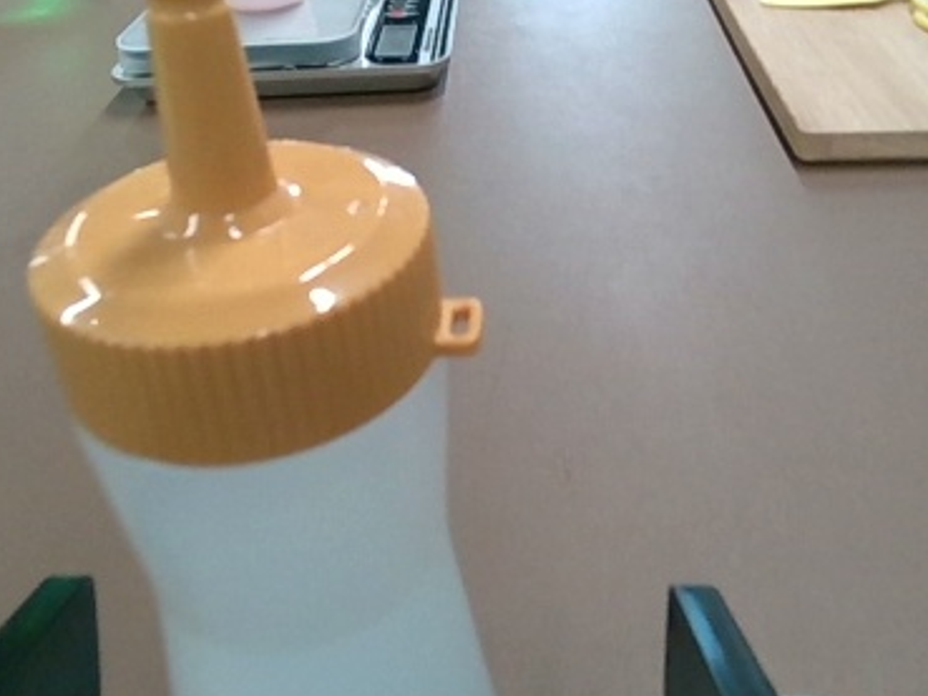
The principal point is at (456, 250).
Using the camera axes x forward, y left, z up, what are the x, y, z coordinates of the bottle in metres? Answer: (0.107, 0.022, -0.009)
